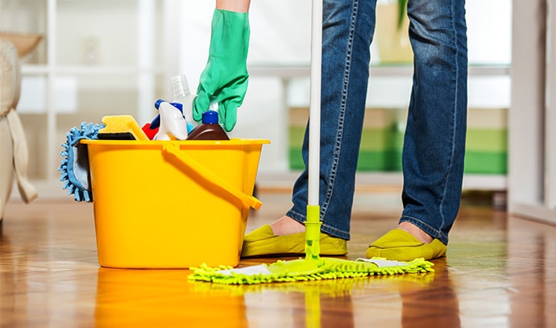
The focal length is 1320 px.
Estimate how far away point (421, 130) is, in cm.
277.0
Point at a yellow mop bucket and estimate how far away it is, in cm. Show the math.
Location: (172, 201)
Endpoints: (93, 208), (251, 192)
Size in the image = sqrt((251 - 93)^2 + (208 - 192)^2) = 159 px
Actual size ≈ 30.1 cm
Depth = focal length * actual size / size in the image = 1320 * 30.1 / 159 = 249.9 cm
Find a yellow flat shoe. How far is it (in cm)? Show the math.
Location: (287, 244)
Endpoints: (243, 242), (346, 246)
Size in the image = sqrt((346 - 243)^2 + (246 - 242)^2) = 103 px
Actual size ≈ 21.2 cm
Depth = focal length * actual size / size in the image = 1320 * 21.2 / 103 = 271.7 cm
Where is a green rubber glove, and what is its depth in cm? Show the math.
Location: (226, 67)
Endpoints: (224, 128), (234, 12)
Size in the image = sqrt((234 - 224)^2 + (128 - 12)^2) = 116 px
Actual size ≈ 22.7 cm
Depth = focal length * actual size / size in the image = 1320 * 22.7 / 116 = 258.3 cm
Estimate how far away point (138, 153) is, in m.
2.490
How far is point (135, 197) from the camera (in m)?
2.506
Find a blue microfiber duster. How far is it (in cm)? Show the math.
Location: (77, 161)
Endpoints: (75, 199), (82, 122)
Size in the image = sqrt((82 - 75)^2 + (199 - 122)^2) = 77 px
Actual size ≈ 15.0 cm
Depth = focal length * actual size / size in the image = 1320 * 15.0 / 77 = 257.1 cm
